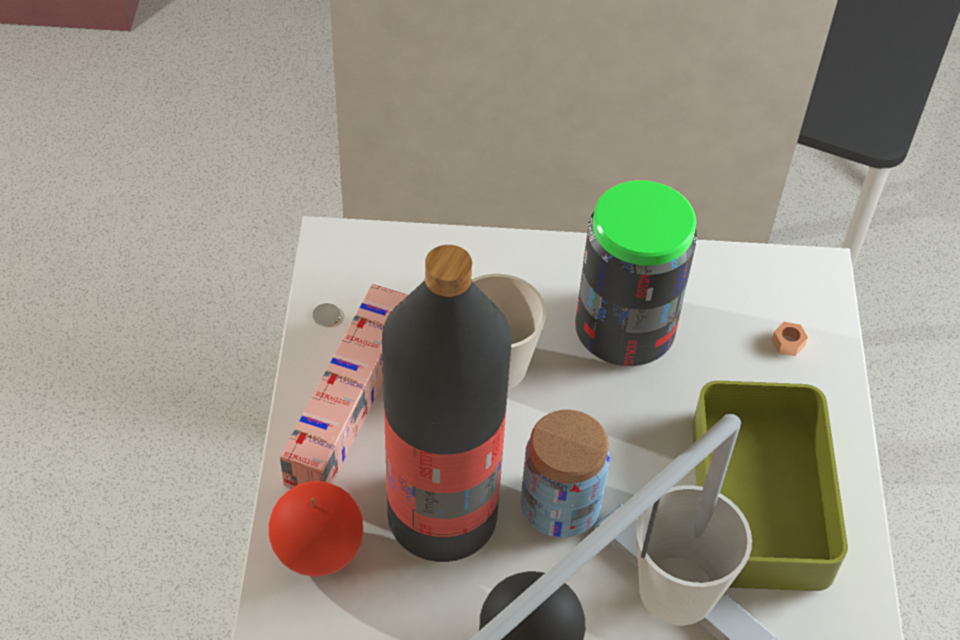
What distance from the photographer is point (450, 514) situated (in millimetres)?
1087

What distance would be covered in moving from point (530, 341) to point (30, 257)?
154.3 cm

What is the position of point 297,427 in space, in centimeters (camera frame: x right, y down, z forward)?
(-14.5, 8.6, 116.5)

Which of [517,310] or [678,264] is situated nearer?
[678,264]

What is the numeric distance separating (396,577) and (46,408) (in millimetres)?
1328

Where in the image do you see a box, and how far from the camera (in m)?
(341, 396), 1.185 m

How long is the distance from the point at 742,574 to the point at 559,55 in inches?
27.08

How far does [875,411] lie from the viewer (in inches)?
92.73

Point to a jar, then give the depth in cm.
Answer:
(564,473), 108.7 cm

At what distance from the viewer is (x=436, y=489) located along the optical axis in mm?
1059

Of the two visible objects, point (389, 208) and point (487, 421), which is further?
point (389, 208)

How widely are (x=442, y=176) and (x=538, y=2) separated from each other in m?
0.290

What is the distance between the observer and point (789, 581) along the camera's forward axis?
1.128 meters

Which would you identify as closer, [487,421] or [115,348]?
[487,421]

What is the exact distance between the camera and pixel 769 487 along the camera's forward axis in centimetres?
119.2

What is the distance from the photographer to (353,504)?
1.113m

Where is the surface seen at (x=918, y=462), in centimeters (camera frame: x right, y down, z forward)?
(68.9, 22.4, 229.8)

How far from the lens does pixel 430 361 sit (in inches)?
37.54

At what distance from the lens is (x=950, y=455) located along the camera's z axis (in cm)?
230.8
